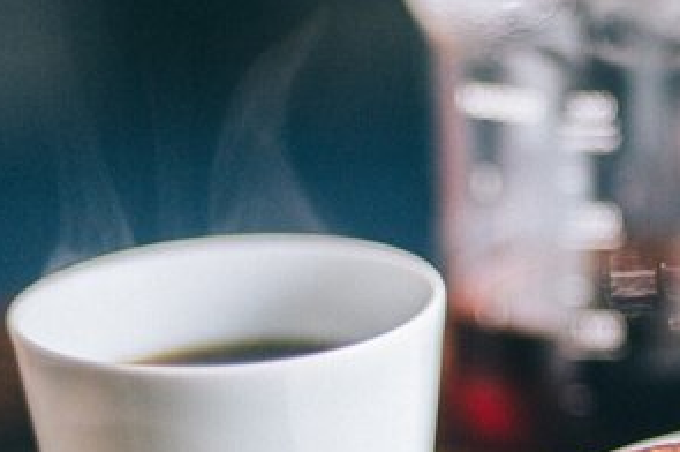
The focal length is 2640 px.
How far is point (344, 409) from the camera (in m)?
0.498
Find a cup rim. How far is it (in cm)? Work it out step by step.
Location: (208, 243)
Endpoints: (5, 317), (439, 280)
Size in pixels = sqrt((439 - 5)**2 + (317 - 280)**2) = 436 px
Physical size ~ 8.8 cm
Distance = focal length * physical size / size in pixels = 2640 * 8.8 / 436 = 53.3 cm
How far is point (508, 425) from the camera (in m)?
0.610
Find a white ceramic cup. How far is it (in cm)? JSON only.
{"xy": [238, 443], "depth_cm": 49.1}
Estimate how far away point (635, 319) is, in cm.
59.9
